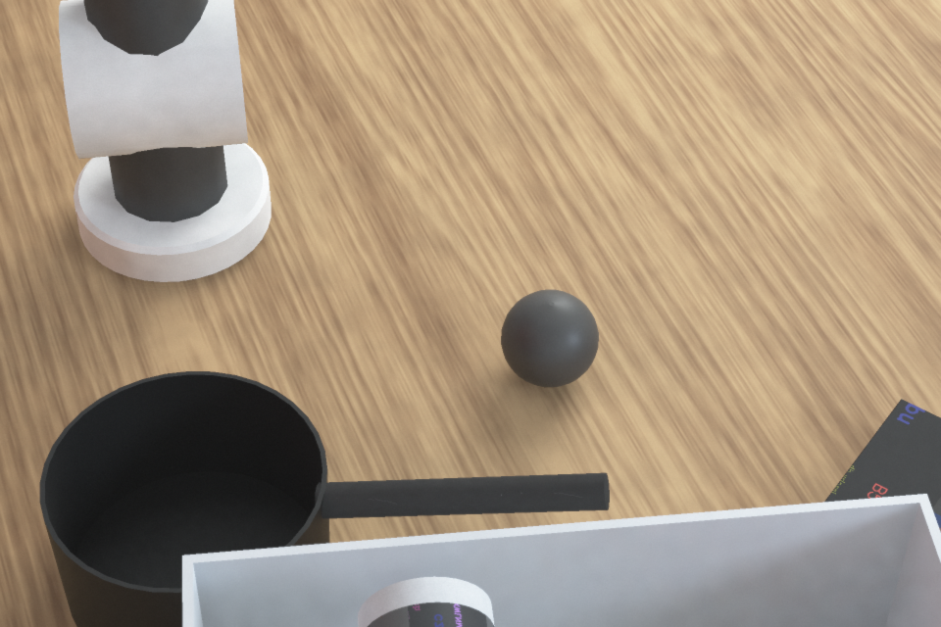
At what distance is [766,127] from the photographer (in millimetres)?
1515

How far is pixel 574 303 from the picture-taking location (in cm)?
128.9

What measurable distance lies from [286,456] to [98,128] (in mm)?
265

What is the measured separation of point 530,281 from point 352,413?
7.03 inches

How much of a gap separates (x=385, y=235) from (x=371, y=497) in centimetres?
34.3

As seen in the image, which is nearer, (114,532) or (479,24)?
(114,532)

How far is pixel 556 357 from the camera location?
1275 mm

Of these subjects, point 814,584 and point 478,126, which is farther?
point 478,126

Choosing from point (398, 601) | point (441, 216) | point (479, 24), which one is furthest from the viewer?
point (479, 24)

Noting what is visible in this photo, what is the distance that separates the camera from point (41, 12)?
1.615 metres

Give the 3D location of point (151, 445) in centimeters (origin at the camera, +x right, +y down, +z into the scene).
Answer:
(-20.5, 8.5, 123.1)

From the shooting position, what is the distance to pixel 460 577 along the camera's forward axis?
1.036 metres

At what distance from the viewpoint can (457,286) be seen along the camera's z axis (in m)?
1.388

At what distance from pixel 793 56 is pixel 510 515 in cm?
53.8

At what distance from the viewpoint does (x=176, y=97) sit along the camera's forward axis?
129.2 cm

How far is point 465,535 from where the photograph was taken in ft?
3.332

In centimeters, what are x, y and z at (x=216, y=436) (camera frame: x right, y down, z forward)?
(-16.4, 7.9, 123.6)
